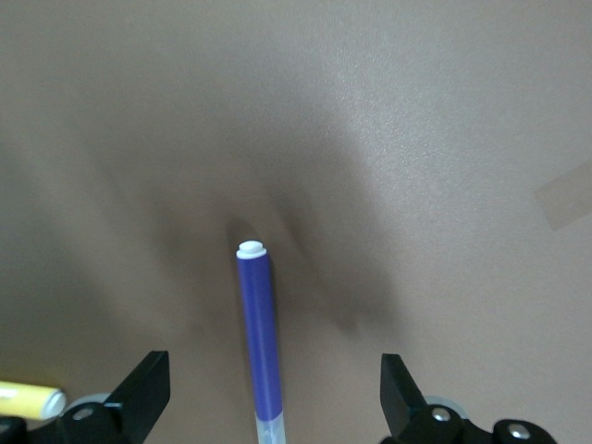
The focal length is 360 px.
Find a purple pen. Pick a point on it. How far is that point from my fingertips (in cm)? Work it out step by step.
Where the fingertips would meet: pixel (276, 361), depth ≈ 16.4 cm
Purple pen: pixel (258, 346), depth ≈ 18.9 cm
Ahead = object depth - fingertip depth = 18.9 - 16.4 = 2.5 cm
Right of the fingertips ≈ -1.1 cm
Down from the fingertips ≈ 0.1 cm
Straight-line distance = √(ahead² + right² + down²) = √(2.5² + (-1.1)² + 0.1²) = 2.7 cm
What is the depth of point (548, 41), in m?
0.15
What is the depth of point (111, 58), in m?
0.17
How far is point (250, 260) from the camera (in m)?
0.18
